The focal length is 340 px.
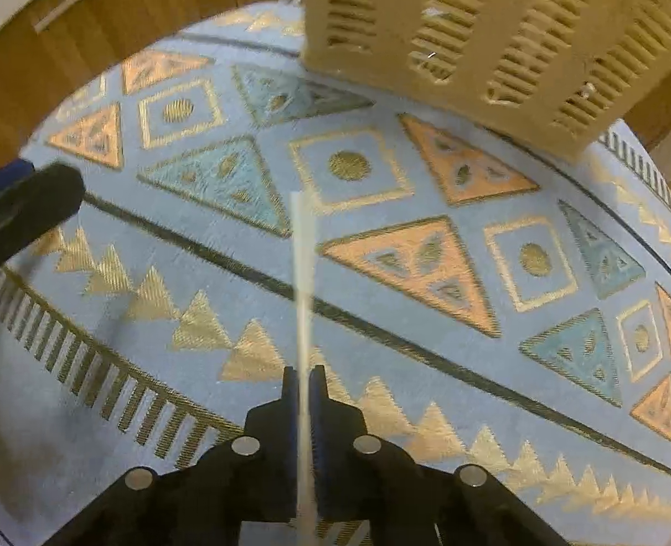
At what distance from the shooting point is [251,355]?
0.132 m

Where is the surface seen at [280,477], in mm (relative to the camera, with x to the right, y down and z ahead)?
(-12, 47, 68)

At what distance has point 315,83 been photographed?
171 mm

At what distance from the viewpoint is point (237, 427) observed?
0.124 meters

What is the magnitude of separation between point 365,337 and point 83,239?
150 millimetres

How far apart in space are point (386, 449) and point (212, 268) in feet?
0.338

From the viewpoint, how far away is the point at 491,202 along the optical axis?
15.8 cm

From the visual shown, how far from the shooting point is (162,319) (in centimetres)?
13.4

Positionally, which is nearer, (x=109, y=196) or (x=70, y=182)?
(x=70, y=182)

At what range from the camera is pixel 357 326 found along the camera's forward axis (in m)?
0.138

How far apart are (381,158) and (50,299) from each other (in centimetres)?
18.6

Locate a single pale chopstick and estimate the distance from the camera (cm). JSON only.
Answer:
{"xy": [304, 280], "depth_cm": 14.2}

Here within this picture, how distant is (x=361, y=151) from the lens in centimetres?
16.0

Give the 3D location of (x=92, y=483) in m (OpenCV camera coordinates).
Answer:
(-0.115, 0.100, 0.109)

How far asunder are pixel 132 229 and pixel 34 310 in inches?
2.99

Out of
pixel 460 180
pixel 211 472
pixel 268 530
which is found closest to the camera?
pixel 211 472

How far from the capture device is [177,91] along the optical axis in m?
0.168

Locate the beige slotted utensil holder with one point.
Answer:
(500, 31)

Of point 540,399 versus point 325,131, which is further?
point 325,131
